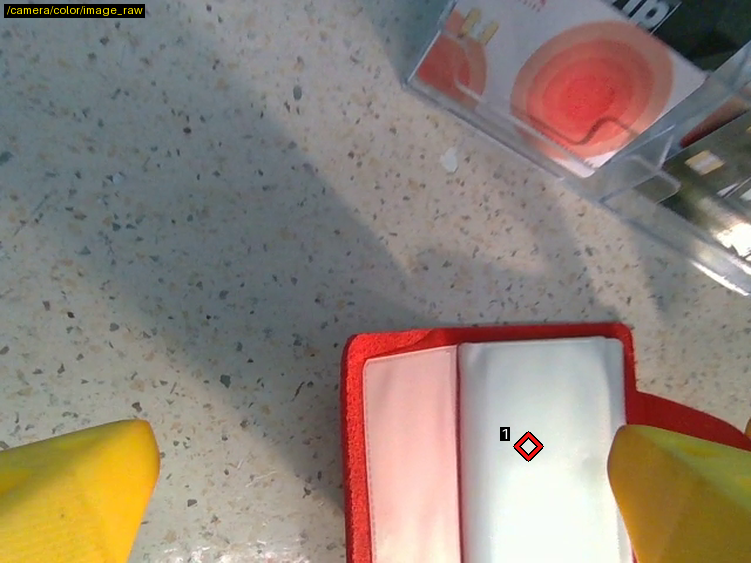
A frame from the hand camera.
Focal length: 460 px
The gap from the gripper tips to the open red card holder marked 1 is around 10.4 cm.
